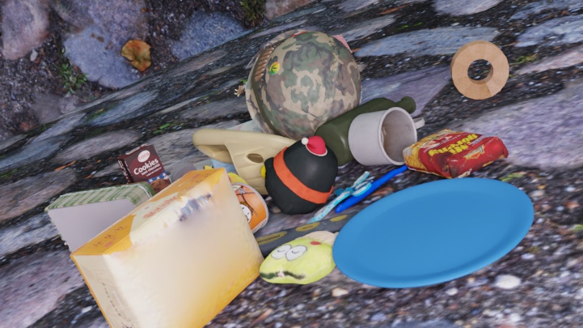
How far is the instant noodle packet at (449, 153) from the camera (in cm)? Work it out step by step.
Opposite edges: (413, 143), (505, 157)
True span ≈ 12.8 cm
Span in the image = √((505 − 413)² + (157 − 143)²) = 93 px
Focal length ≈ 740 px
Depth = focal length × true span / span in the image = 740 × 12.8 / 93 = 101.8 cm
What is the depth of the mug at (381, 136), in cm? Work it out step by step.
Opposite edges: (348, 137), (418, 137)
True span ≈ 10.5 cm
Span in the image = 418 − 348 = 70 px
Depth = focal length × true span / span in the image = 740 × 10.5 / 70 = 111.0 cm
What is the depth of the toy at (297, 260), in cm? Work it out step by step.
Opposite edges: (260, 266), (335, 266)
True span ≈ 8.9 cm
Span in the image = 335 − 260 = 75 px
Depth = focal length × true span / span in the image = 740 × 8.9 / 75 = 87.8 cm
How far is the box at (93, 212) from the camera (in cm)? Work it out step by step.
Opposite edges: (63, 240), (147, 183)
True span ≈ 15.3 cm
Span in the image = √((147 − 63)² + (240 − 183)²) = 102 px
Depth = focal length × true span / span in the image = 740 × 15.3 / 102 = 111.0 cm
